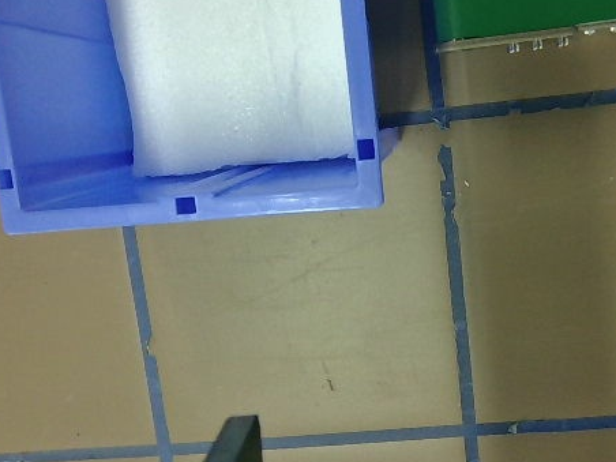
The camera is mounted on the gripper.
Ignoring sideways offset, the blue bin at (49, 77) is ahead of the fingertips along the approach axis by twenty-one centimetres.
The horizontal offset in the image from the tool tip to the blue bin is twenty-one centimetres to the left.
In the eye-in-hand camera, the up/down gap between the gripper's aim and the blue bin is eleven centimetres up.
